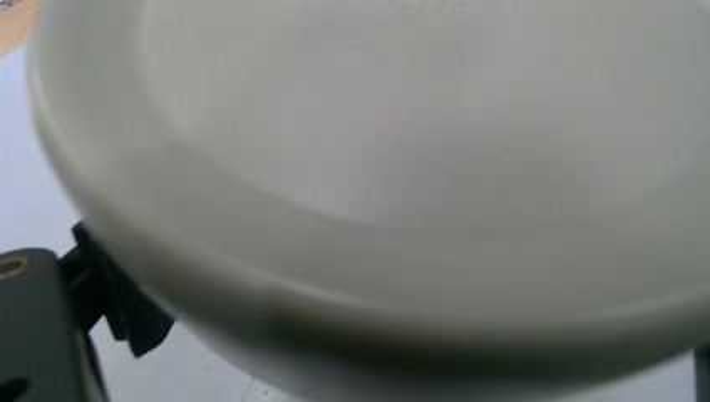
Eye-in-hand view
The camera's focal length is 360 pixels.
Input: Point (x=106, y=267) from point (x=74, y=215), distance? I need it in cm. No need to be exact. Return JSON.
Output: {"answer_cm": 18}
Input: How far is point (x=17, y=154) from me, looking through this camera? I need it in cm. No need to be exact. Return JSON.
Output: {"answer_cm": 23}
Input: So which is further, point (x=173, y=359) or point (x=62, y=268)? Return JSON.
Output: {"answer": "point (x=173, y=359)"}
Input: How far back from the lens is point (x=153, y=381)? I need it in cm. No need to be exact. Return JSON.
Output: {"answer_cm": 16}
